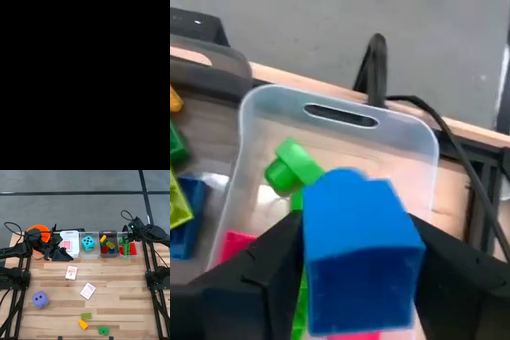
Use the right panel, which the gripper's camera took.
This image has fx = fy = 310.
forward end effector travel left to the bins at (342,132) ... 17.0 cm.
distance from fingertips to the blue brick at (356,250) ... 3.1 cm.
